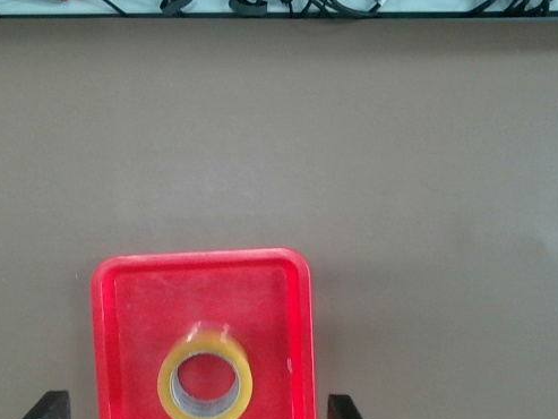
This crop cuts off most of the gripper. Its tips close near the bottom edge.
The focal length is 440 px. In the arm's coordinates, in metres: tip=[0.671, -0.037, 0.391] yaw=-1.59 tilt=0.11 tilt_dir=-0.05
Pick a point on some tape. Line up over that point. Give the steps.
Tape: at (197, 413)
Going straight down, the gripper lands at: (219, 289)
Offset right in the image ≈ -0.027 m
Offset up in the image ≈ -0.147 m
Image right, in the arm's axes = (cos(yaw), sin(yaw)) = (cos(-1.59), sin(-1.59)) = (-0.019, -1.000)
Image up, in the arm's axes = (-sin(yaw), cos(yaw)) = (1.000, -0.019)
Move = offset right × image right + offset up × image up = -0.027 × (-0.019, -1.000) + (-0.147) × (1.000, -0.019) = (-0.146, 0.030) m
Goal = tip + move = (0.671, -0.037) + (-0.146, 0.030) = (0.525, -0.007) m
Distance to move = √((-0.146)² + 0.030²) = 0.149 m
Lined up already (within 0.02 m)? 0.149 ≥ 0.02, so no
